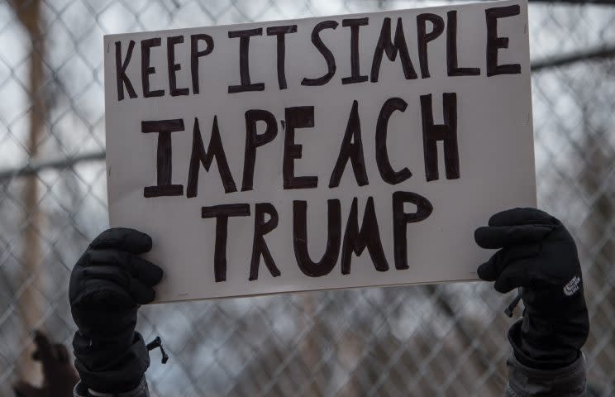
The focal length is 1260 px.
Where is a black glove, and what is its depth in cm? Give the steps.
Pixel: (112, 309)
Opposite edges: (105, 392), (118, 228)
Apparent size = sqrt((118 - 105)**2 + (392 - 228)**2) = 165 px
True size ~ 21.7 cm
Distance from the camera = focal length * true size / apparent size = 1260 * 21.7 / 165 = 165.7 cm
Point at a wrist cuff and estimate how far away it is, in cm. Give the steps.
Pixel: (116, 369)
Opposite edges: (81, 380), (149, 359)
Apparent size = sqrt((149 - 81)**2 + (380 - 359)**2) = 71 px
True size ~ 9.4 cm
Distance from the camera = focal length * true size / apparent size = 1260 * 9.4 / 71 = 166.8 cm
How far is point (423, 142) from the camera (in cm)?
170.6
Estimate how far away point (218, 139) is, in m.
1.735
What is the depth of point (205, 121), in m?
1.740
